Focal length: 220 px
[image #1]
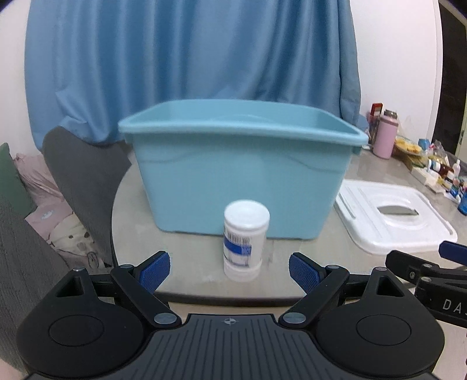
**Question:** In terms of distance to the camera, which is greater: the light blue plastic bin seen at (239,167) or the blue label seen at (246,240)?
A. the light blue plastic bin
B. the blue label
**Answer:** A.

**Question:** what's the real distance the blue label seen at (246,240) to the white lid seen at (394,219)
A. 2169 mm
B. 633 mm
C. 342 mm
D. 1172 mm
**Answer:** C.

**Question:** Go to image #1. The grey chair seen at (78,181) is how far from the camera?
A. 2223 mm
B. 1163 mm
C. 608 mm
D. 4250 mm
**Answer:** C.

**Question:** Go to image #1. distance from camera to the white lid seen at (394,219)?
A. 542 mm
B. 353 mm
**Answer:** B.

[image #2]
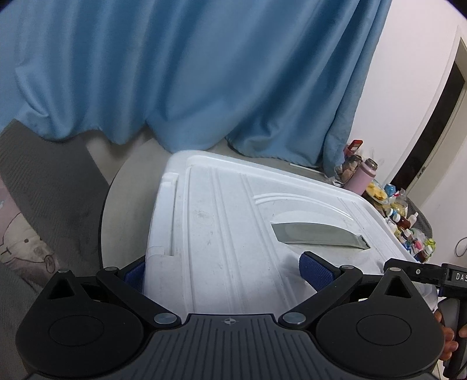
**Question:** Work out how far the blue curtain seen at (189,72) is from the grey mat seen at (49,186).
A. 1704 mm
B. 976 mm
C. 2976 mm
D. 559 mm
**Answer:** D.

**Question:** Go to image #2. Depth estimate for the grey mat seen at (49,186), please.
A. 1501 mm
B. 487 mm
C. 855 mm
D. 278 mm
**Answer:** B.

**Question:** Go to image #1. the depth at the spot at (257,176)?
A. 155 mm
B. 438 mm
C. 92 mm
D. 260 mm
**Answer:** D.

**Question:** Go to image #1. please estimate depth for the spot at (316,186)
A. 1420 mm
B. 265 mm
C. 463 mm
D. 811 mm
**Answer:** B.

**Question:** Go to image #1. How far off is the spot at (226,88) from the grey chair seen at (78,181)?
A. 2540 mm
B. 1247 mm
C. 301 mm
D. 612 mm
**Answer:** D.

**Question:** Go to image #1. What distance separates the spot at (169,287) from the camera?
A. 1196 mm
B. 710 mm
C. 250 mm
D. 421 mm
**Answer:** C.

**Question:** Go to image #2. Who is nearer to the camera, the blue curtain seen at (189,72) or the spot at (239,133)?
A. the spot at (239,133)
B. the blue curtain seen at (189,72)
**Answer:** B.

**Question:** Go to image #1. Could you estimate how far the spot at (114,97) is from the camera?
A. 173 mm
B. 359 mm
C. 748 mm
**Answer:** C.

